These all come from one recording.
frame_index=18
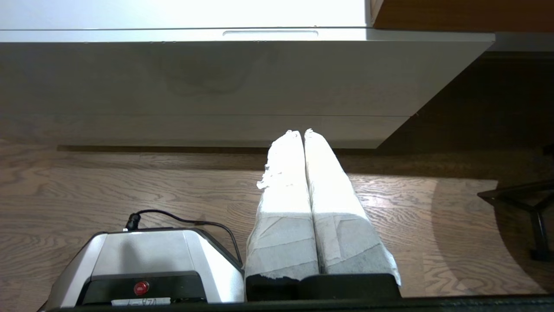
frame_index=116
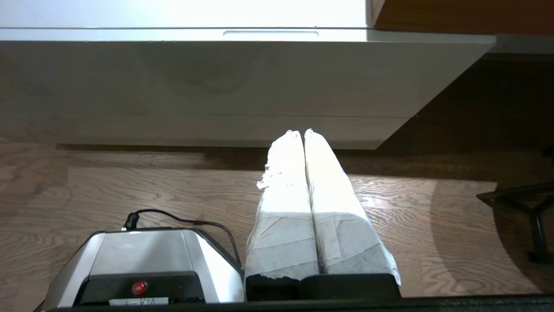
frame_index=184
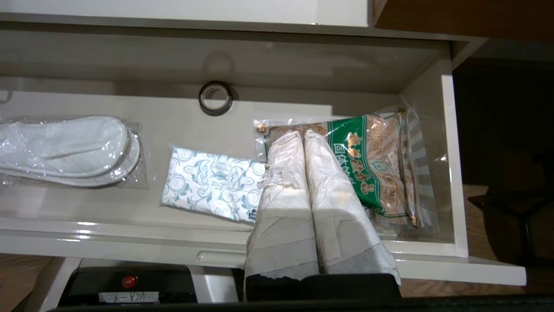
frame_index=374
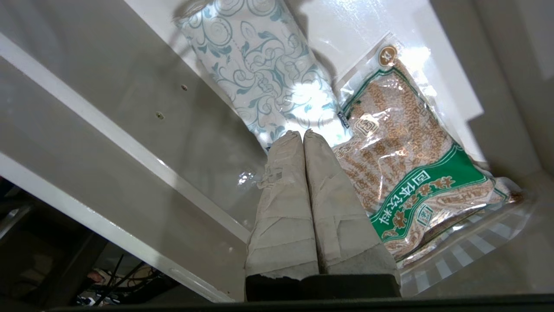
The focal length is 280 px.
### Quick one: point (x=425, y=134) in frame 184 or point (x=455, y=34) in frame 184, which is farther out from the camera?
Point (x=425, y=134) in frame 184

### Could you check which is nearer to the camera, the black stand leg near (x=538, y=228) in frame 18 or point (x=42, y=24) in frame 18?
Point (x=42, y=24) in frame 18

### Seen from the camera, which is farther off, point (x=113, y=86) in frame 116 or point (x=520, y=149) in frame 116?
Point (x=520, y=149) in frame 116

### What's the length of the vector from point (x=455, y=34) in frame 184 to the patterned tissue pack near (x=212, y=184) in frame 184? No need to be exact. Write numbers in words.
Forty centimetres

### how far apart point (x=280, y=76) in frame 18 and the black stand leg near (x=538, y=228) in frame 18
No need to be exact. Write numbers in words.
Ninety-seven centimetres

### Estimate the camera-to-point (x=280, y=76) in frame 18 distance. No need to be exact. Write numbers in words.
Forty-three centimetres

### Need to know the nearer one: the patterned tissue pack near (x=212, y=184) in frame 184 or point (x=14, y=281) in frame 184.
The patterned tissue pack near (x=212, y=184) in frame 184

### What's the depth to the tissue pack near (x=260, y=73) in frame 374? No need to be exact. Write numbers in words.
Twenty-eight centimetres

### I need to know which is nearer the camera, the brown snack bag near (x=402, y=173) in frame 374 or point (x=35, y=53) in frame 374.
Point (x=35, y=53) in frame 374

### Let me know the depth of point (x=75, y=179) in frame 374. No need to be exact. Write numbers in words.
Seventeen centimetres

